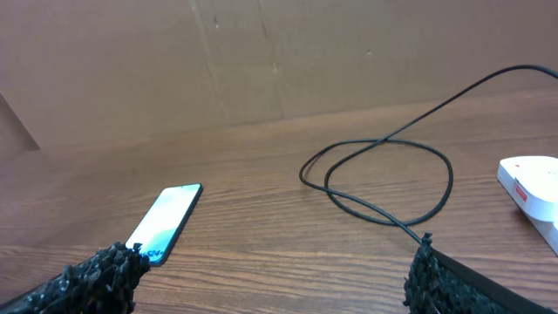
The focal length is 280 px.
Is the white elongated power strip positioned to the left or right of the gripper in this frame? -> Right
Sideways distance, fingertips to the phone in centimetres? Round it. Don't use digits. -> Left by seventeen centimetres
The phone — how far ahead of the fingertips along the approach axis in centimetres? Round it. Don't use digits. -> Twenty-five centimetres
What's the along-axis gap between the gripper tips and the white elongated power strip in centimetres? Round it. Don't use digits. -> Fourteen centimetres
